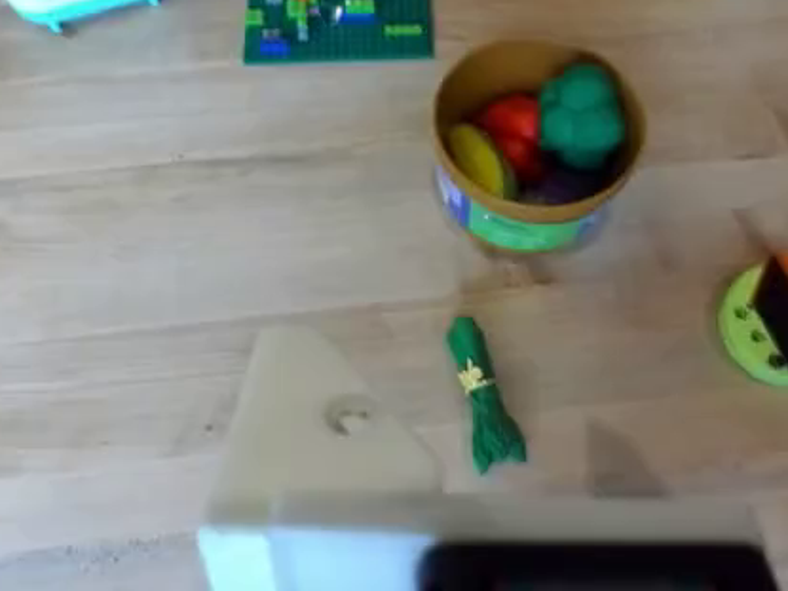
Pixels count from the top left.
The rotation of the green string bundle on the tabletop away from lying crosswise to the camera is 79 deg.
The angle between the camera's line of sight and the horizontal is 66 deg.
